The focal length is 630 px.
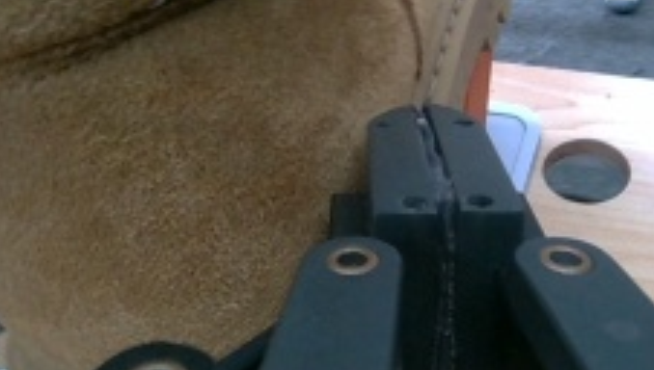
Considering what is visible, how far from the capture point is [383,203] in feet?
0.268

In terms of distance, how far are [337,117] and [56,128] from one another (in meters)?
0.050

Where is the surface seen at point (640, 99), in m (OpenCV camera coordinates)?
(0.202, -0.055, 0.390)

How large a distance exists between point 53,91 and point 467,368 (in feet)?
0.267

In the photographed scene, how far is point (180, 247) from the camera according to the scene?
11.1 centimetres

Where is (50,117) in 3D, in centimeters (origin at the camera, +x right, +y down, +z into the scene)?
(-4.9, -1.2, 11.3)

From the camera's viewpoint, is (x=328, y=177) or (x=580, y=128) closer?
(x=328, y=177)

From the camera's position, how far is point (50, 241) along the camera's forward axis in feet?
0.425

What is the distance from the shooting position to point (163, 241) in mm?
121

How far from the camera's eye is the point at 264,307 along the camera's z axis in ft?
0.401

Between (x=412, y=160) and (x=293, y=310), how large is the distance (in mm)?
36

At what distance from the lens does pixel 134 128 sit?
117 mm

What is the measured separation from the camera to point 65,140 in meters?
0.116

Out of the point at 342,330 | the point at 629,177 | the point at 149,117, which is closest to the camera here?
the point at 342,330

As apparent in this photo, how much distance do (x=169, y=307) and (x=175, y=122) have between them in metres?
0.033

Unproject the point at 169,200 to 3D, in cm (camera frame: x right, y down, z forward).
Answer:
(-3.0, 0.3, 12.6)

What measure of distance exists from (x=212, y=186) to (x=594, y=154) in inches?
12.40

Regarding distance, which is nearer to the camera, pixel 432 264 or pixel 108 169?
pixel 432 264

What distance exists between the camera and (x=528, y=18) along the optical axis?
1.402m

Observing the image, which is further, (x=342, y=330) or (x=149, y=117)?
(x=149, y=117)

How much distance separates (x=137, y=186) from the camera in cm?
12.3

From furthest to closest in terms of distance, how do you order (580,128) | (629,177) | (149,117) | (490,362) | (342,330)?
(580,128)
(629,177)
(149,117)
(490,362)
(342,330)
